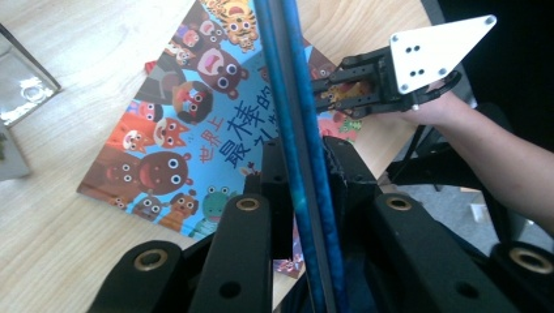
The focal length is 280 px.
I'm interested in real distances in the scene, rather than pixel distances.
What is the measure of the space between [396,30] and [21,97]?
488mm

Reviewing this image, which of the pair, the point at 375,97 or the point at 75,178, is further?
the point at 375,97

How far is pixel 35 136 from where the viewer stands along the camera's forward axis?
24.6 cm

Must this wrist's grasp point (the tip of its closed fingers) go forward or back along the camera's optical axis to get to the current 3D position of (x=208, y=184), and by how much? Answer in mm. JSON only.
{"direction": "forward", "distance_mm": 185}

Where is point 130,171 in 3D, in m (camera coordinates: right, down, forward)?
(-0.136, 0.014, 0.262)

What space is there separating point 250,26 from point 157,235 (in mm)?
247

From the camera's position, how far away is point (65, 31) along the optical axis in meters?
0.255

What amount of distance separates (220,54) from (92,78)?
0.407 feet

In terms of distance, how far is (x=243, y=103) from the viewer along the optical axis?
12.32 inches

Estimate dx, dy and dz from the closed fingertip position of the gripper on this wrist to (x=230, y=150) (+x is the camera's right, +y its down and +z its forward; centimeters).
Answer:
(-6.0, -0.8, 19.5)

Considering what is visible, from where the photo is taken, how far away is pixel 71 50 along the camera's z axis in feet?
0.844

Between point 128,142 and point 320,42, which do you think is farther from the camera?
point 320,42

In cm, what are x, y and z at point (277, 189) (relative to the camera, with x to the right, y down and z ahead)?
(0.0, 1.0, 8.2)

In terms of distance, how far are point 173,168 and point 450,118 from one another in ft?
1.051

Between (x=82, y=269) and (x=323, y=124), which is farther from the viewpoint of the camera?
(x=323, y=124)

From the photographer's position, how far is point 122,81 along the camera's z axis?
0.276 m

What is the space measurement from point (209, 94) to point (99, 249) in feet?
0.608

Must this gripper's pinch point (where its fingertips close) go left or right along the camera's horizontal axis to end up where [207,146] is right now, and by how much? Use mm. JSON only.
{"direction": "left", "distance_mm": 82}

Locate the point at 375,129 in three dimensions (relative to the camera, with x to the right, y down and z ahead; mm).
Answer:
(151, -41, 435)

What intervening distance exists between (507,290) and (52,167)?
31.5cm

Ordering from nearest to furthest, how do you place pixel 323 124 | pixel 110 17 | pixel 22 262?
pixel 22 262
pixel 110 17
pixel 323 124

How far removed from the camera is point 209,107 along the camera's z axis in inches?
11.64

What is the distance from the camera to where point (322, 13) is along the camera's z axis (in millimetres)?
385

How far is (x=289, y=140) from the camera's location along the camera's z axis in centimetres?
7.0

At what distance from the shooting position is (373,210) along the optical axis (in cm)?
7.5

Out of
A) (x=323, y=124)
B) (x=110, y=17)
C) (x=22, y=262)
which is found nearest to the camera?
(x=22, y=262)

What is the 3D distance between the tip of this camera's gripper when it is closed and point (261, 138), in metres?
0.216
